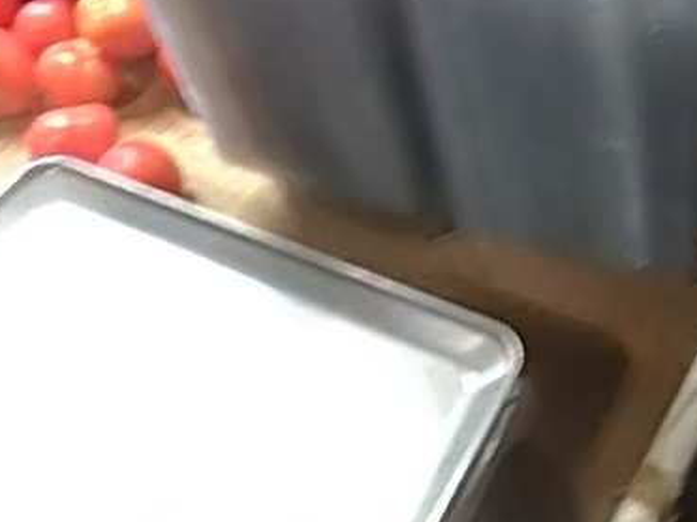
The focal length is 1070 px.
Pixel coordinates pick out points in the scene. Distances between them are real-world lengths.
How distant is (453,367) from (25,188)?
29.3 cm

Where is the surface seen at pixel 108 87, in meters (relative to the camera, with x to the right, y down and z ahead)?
(-0.192, -0.141, 0.887)

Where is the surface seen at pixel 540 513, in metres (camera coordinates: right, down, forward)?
(0.109, 0.142, 0.618)

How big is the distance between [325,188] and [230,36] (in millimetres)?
142

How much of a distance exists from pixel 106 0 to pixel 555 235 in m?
0.417

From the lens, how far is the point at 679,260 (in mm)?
628

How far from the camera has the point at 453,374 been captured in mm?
574

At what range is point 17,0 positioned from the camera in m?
0.914

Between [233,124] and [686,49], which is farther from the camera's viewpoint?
[233,124]

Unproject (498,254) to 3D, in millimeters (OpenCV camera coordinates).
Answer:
(107, -5, 762)

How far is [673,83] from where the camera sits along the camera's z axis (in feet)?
1.704

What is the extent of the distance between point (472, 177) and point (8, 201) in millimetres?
287

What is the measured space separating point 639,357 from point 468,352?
0.617ft

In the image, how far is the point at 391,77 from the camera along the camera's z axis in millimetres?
663

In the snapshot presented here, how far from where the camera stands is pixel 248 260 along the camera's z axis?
0.635 metres

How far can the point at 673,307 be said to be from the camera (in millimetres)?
713

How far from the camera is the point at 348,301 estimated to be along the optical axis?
0.607m

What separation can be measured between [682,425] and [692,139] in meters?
0.185

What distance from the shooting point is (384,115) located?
0.695 meters
